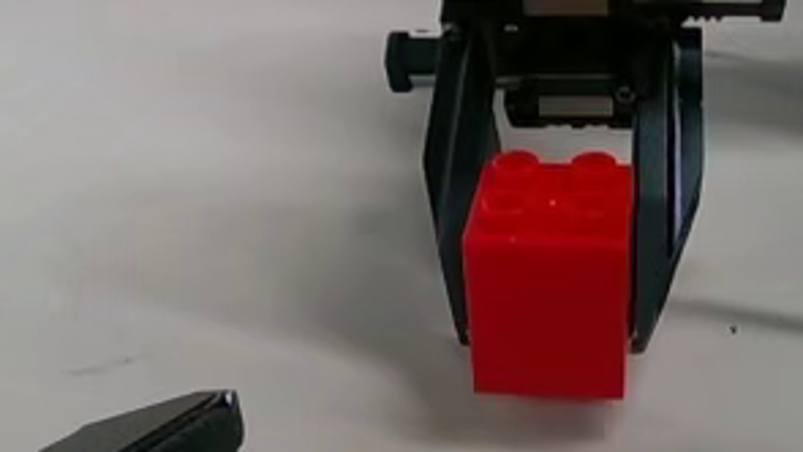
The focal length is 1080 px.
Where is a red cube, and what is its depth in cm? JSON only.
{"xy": [551, 227], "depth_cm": 20.2}
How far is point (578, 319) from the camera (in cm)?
20.7
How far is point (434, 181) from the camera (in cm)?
23.9
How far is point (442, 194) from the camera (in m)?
0.237
